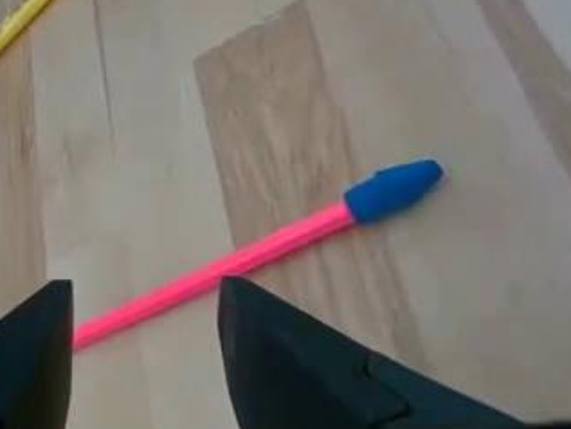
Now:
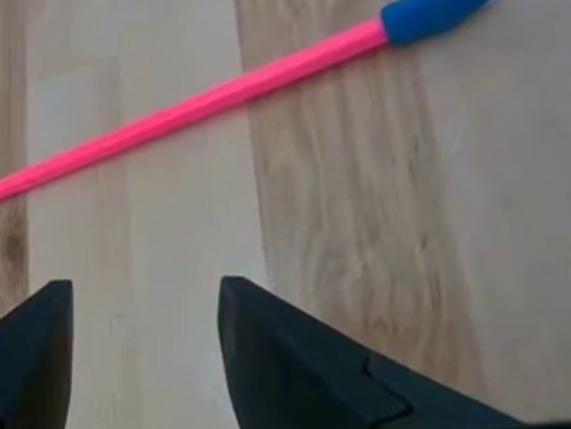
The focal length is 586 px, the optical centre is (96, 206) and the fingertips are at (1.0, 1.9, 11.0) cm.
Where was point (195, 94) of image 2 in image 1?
[197, 268]
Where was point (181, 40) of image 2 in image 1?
[178, 217]
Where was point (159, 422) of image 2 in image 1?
out of view
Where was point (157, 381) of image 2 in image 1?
out of view
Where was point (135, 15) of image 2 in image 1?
[136, 194]
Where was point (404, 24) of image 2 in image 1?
[365, 206]
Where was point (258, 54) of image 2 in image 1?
[246, 230]
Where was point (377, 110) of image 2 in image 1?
[356, 282]
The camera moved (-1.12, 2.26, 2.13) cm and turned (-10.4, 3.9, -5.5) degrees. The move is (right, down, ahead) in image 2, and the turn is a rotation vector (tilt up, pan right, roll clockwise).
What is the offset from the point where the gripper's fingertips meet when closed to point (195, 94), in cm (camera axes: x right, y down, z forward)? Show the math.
Match in image 1: (197, 268)
Lens distortion: small
Without the rotation = (197, 268) rotated by (10.4, -3.9, 5.5) degrees = (155, 169)
Parallax in y = 169 - 94 = 75 px
Pixels from centre = 169 - 206 = -37 px
Depth = (focal length * move down - pixels from centre * move ahead) / parallax = (586 * 2.26 - (-37) * 2.13) / 75 = (1324.36 - (-78.81)) / 75 = 1403.17 / 75 = 18.7 cm
Right of the camera = (x - centre x) * depth / focal length = (195 - 96) * 18.7 / 586 = 3.2 cm
Down from the camera = (y - centre y) * depth / focal length = (94 - 206) * 18.7 / 586 = -3.6 cm
From the fingertips = (right, down, depth) - fingertips = (3.2, -3.6, 18.7) - (1.0, 1.9, 11.0) = (2.2, -5.5, 7.7) cm
If I closed now, would that point be between the fingertips? no
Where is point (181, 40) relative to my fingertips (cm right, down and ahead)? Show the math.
Match in image 1: (178, 217)
Lens distortion: small
Without the rotation = (178, 217) rotated by (10.4, -3.9, 5.5) degrees = (142, 116)
Parallax in y = 116 - 40 = 76 px
Pixels from centre = 116 - 206 = -90 px
Depth = (focal length * move down - pixels from centre * move ahead) / parallax = (586 * 2.26 - (-90) * 2.13) / 76 = (1324.36 - (-191.7)) / 76 = 1516.06 / 76 = 19.9 cm
Right of the camera = (x - centre x) * depth / focal length = (181 - 96) * 19.9 / 586 = 2.9 cm
Down from the camera = (y - centre y) * depth / focal length = (40 - 206) * 19.9 / 586 = -5.6 cm
From the fingertips = (right, down, depth) - fingertips = (2.9, -5.6, 19.9) - (1.0, 1.9, 11.0) = (1.9, -7.5, 8.9) cm
If I closed now, would that point be between the fingertips? no
